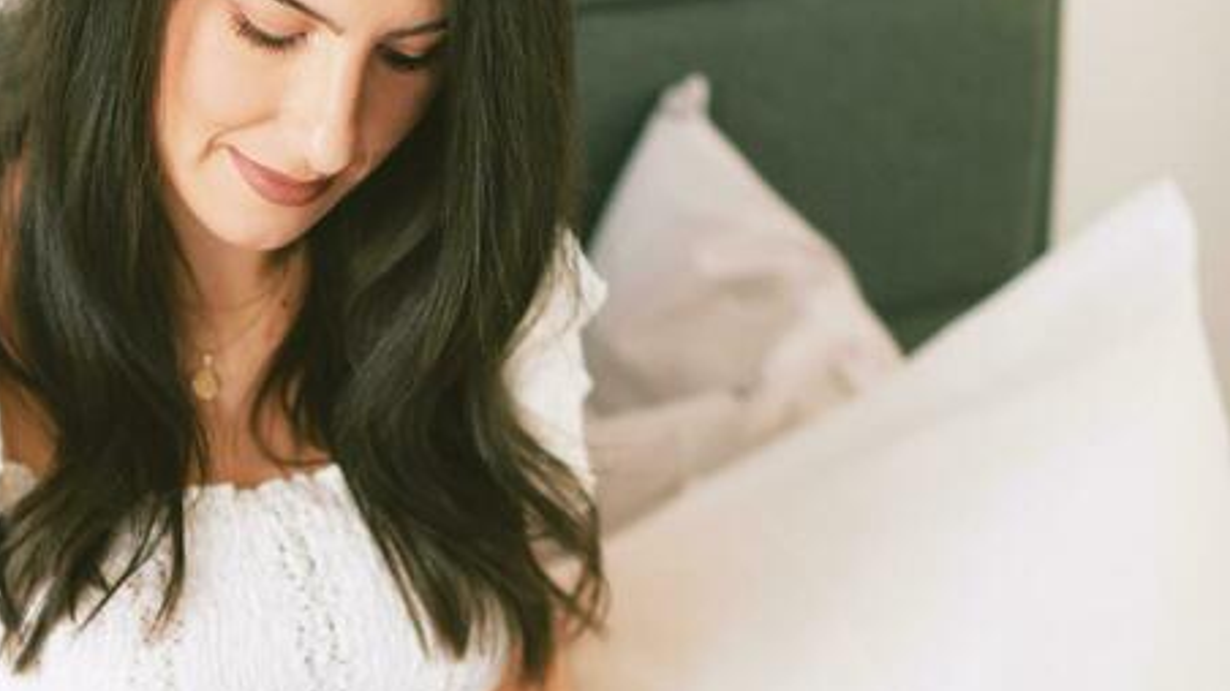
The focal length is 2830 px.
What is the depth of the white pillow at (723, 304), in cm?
197.2
